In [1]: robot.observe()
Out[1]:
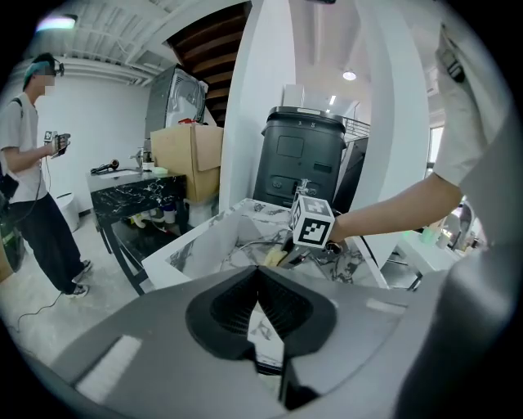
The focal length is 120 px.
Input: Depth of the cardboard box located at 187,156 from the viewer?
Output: Approximately 615 millimetres.
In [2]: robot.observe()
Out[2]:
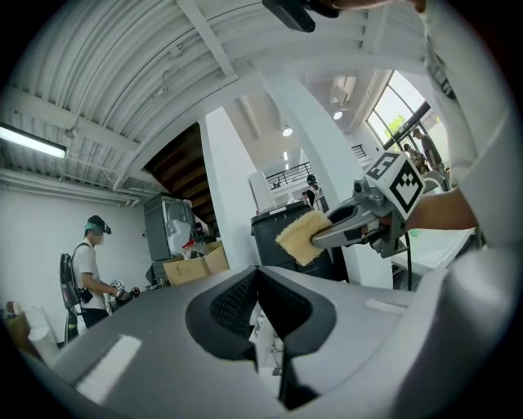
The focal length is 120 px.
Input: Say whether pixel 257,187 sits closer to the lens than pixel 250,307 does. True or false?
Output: false
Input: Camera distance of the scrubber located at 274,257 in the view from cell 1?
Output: The scrubber located at 274,257 in the view from cell 1 sits about 315 millimetres away.
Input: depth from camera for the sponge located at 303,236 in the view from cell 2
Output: Roughly 196 millimetres from the viewpoint.
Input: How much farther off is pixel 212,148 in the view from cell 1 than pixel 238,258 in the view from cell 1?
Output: It's 266 millimetres deeper.
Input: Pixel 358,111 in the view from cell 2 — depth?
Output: Maybe 4231 millimetres.
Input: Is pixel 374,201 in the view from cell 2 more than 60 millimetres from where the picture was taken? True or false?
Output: true
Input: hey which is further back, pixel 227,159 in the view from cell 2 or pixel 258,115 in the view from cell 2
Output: Pixel 258,115 in the view from cell 2 is the more distant one.
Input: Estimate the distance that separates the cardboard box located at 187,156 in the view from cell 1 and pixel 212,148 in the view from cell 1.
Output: The distance is about 158 millimetres.
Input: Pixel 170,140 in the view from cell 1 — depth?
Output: I'd say 609 millimetres.
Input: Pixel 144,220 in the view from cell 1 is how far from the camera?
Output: I'd say 889 millimetres.
